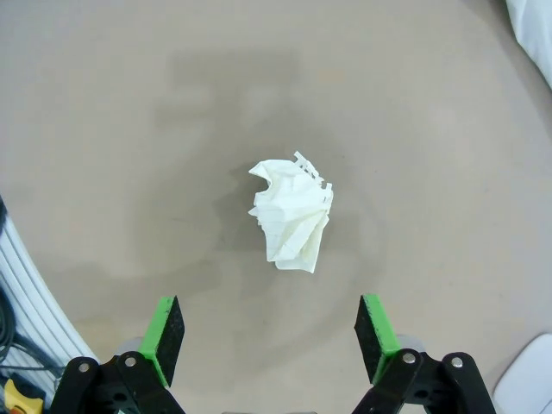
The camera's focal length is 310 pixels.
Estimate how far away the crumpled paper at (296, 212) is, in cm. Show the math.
Real span ~ 4.7 cm
Edge pixels: (248, 211), (329, 213)
Span in pixels = sqrt((329 - 248)**2 + (213 - 211)**2) = 81 px
Distance = focal length * real span / span in pixels = 310 * 4.7 / 81 = 18.0 cm
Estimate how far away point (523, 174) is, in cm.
22.6
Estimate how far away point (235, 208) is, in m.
0.205
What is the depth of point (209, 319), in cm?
22.7
